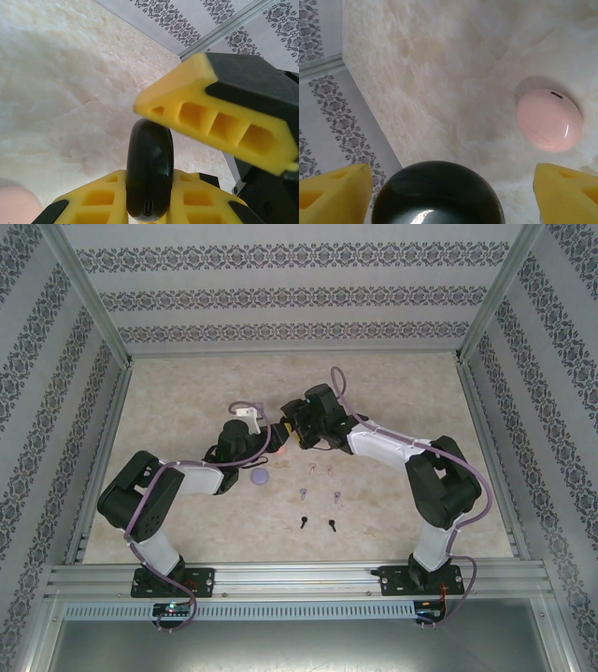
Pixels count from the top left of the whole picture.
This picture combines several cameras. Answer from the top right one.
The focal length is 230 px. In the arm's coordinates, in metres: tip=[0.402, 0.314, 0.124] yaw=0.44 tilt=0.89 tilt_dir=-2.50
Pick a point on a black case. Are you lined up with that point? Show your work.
Black case: at (438, 193)
Going straight down, the gripper lands at: (453, 174)
Gap right in the image ≈ 0.009 m (as if seen from straight overhead; perspective puts the point's pixel left of the landing spot)
Gap up in the image ≈ 0.012 m (as if seen from straight overhead; perspective puts the point's pixel below the landing spot)
Image right, in the arm's axes = (cos(yaw), sin(yaw)) = (cos(0.44), sin(0.44)) = (0.905, 0.426)
Image up, in the arm's axes = (-sin(yaw), cos(yaw)) = (-0.426, 0.905)
Move = gap right × image right + gap up × image up = 0.009 × (0.905, 0.426) + 0.012 × (-0.426, 0.905) = (0.003, 0.015) m
Goal = tip + move = (0.402, 0.314) + (0.003, 0.015) = (0.405, 0.329) m
Distance to move = √(0.003² + 0.015²) = 0.015 m
Lined up (within 0.02 m)? 0.015 < 0.02, so yes
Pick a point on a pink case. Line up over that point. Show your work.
Pink case: at (549, 120)
Going straight down, the gripper lands at: (453, 174)
Gap right in the image ≈ -0.005 m (as if seen from straight overhead; perspective puts the point's pixel right of the landing spot)
Gap up in the image ≈ -0.029 m (as if seen from straight overhead; perspective puts the point's pixel above the landing spot)
Image right, in the arm's axes = (cos(yaw), sin(yaw)) = (cos(0.44), sin(0.44)) = (0.905, 0.426)
Image up, in the arm's axes = (-sin(yaw), cos(yaw)) = (-0.426, 0.905)
Move = gap right × image right + gap up × image up = -0.005 × (0.905, 0.426) + (-0.029) × (-0.426, 0.905) = (0.008, -0.028) m
Goal = tip + move = (0.402, 0.314) + (0.008, -0.028) = (0.410, 0.286) m
Distance to move = √(0.008² + (-0.028)²) = 0.029 m
Lined up before moving (within 0.02 m)? 0.029 ≥ 0.02, so no
